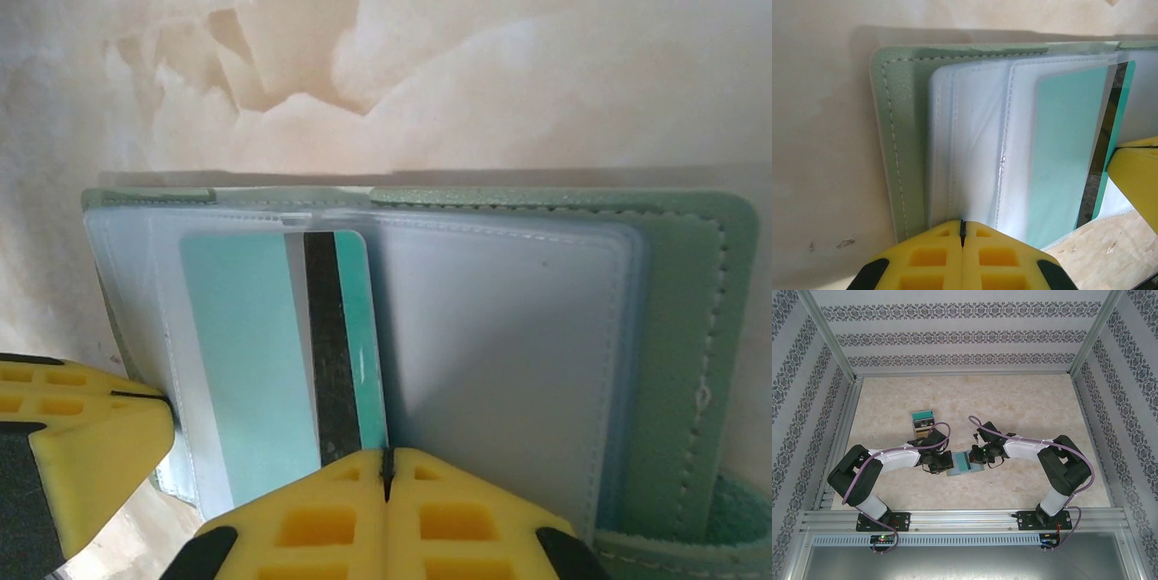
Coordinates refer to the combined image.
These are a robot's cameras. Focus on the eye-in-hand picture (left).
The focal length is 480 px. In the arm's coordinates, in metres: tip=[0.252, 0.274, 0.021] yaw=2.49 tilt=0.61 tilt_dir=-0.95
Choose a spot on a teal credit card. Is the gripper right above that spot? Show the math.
Teal credit card: pixel (247, 363)
Spot straight below the gripper: (409, 455)
Gap right in the picture ~ -0.043 m
Gap up in the picture ~ 0.012 m
Picture right, in the arm's axes = (cos(yaw), sin(yaw)) = (cos(2.49), sin(2.49)) = (-0.795, 0.606)
Picture up, in the arm's axes = (-sin(yaw), cos(yaw)) = (-0.606, -0.795)
Move = gap right * picture right + gap up * picture up = -0.043 * (-0.795, 0.606) + 0.012 * (-0.606, -0.795) = (0.027, -0.036) m
New position = tip + move = (0.252, 0.274) + (0.027, -0.036) = (0.279, 0.238) m
Length of the move = sqrt(0.027**2 + (-0.036)**2) = 0.045 m
Lined up (within 0.02 m)? 0.045 >= 0.02, so no
